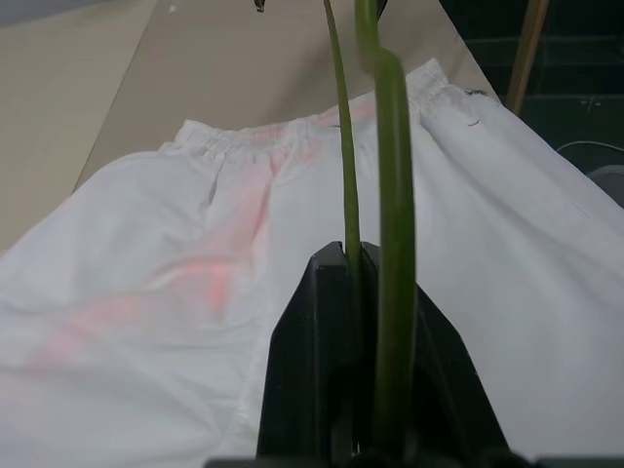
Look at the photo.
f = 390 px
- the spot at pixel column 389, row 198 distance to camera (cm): 6.1
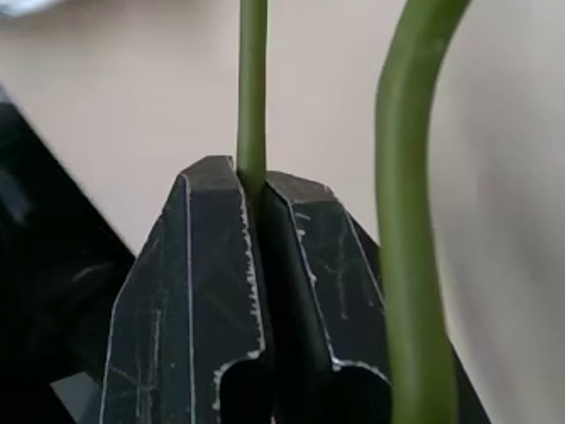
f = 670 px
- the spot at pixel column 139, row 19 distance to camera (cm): 19.1
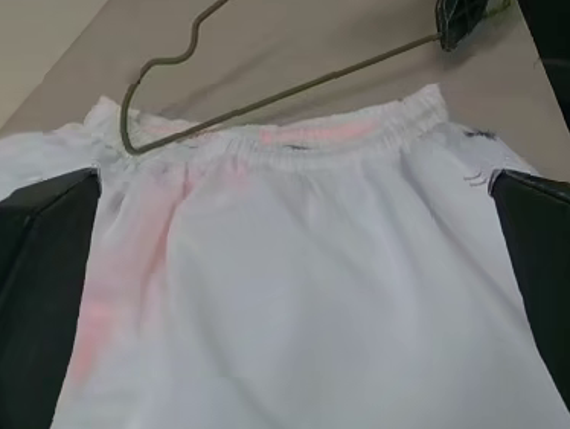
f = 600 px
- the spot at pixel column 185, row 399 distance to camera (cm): 26.5
